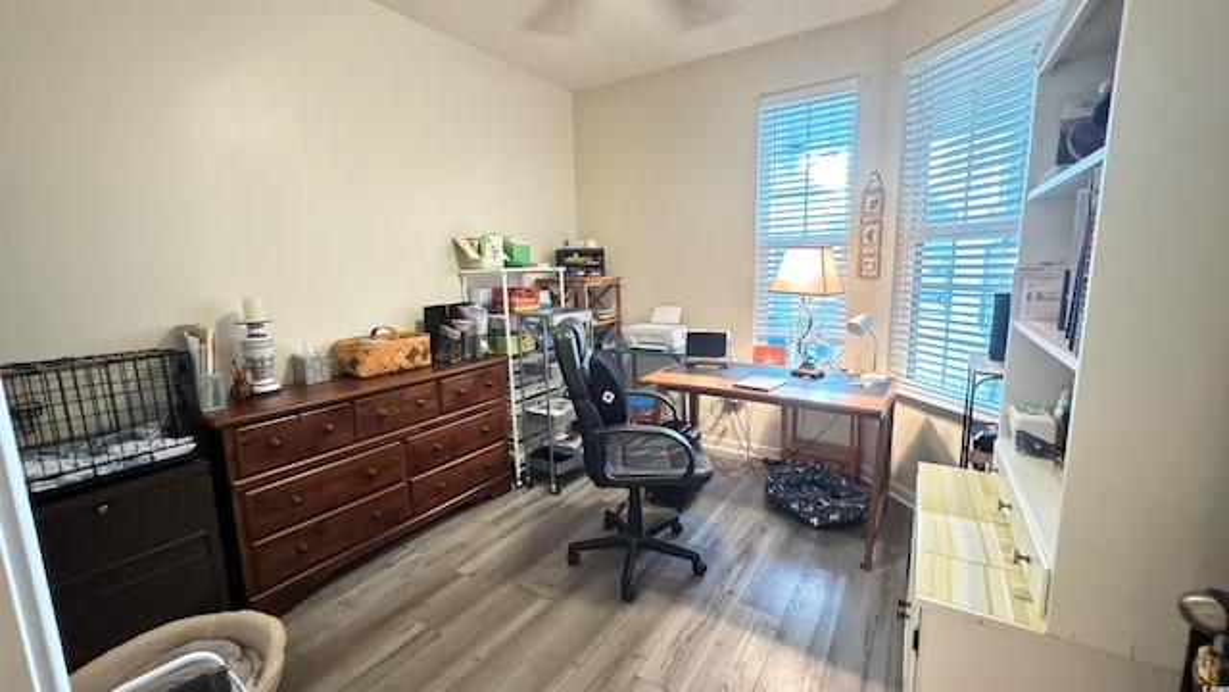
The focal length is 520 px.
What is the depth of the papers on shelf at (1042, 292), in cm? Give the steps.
Opposite edges: (1045, 261), (1045, 323)
Real span: about 18.9 cm
Span in the image = 323 - 261 = 62 px
Distance = focal length * real span / span in the image = 520 * 18.9 / 62 = 158.5 cm
